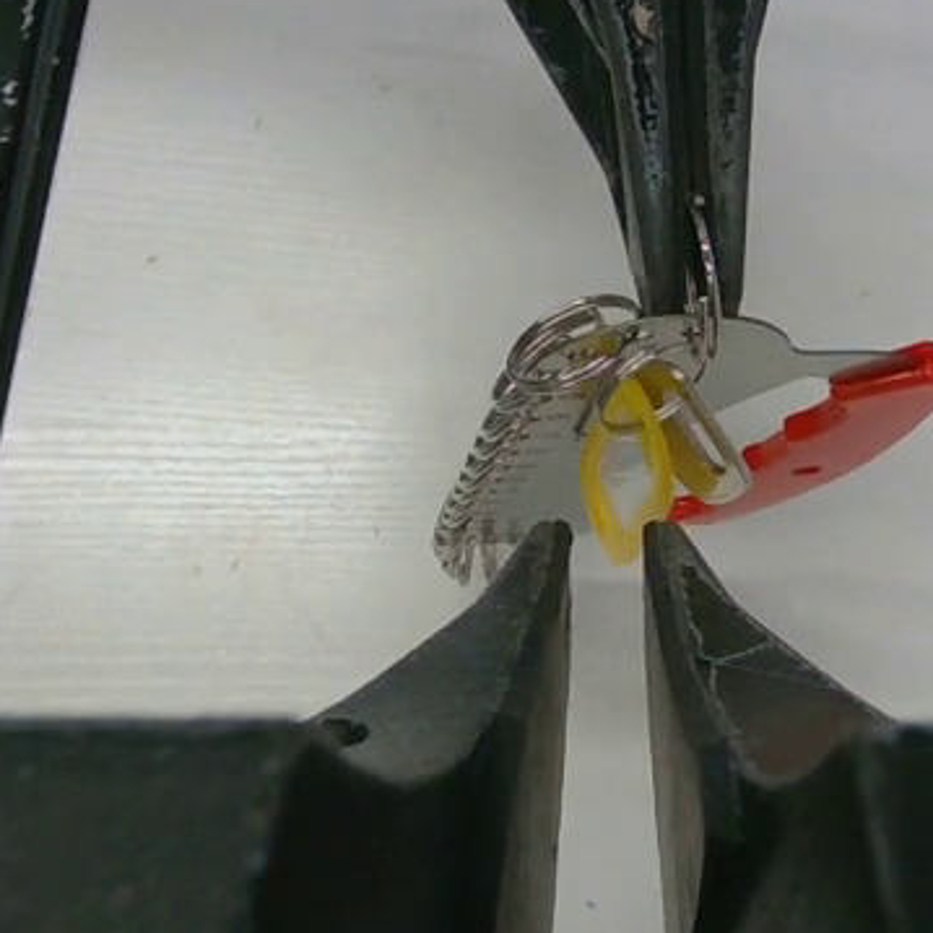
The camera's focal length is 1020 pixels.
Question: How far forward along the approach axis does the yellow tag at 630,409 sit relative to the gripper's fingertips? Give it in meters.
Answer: 0.016 m

